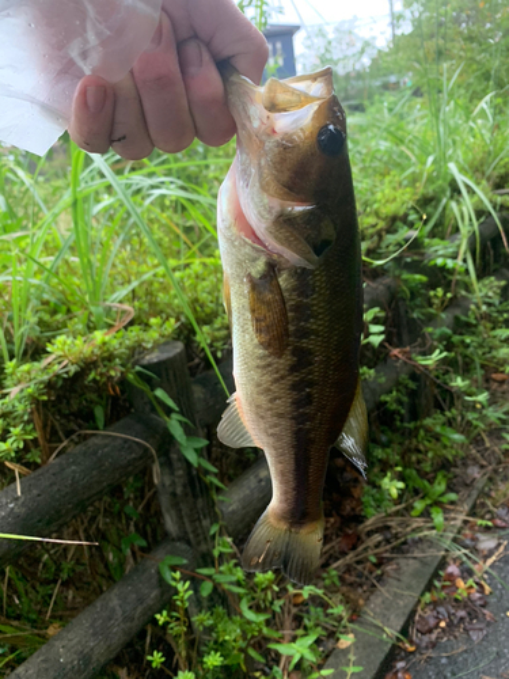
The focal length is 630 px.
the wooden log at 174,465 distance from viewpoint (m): 1.3
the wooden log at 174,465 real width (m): 0.1
